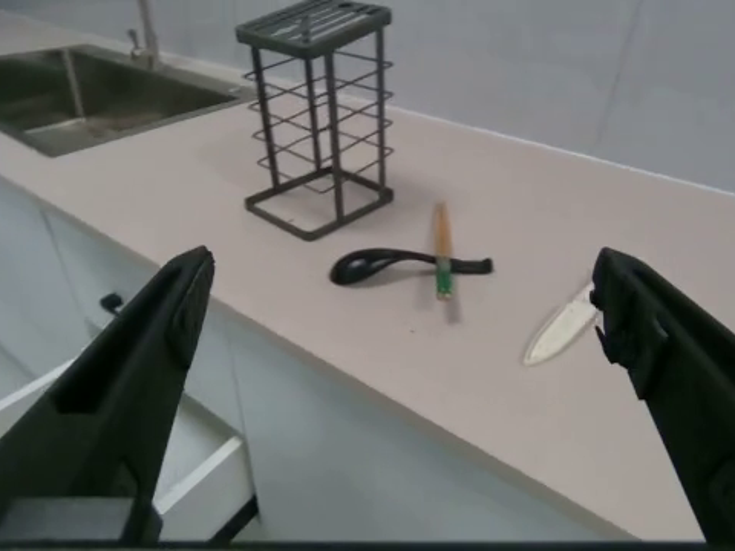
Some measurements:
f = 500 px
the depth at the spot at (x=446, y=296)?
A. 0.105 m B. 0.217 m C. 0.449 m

C

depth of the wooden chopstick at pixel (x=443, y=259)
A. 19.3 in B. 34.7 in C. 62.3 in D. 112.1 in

A

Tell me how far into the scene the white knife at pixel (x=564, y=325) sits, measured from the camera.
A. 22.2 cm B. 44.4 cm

B

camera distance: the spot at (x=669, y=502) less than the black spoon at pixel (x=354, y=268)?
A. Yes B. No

A

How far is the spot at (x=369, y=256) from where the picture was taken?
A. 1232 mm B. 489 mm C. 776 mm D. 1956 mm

B

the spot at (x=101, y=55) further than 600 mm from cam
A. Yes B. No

A

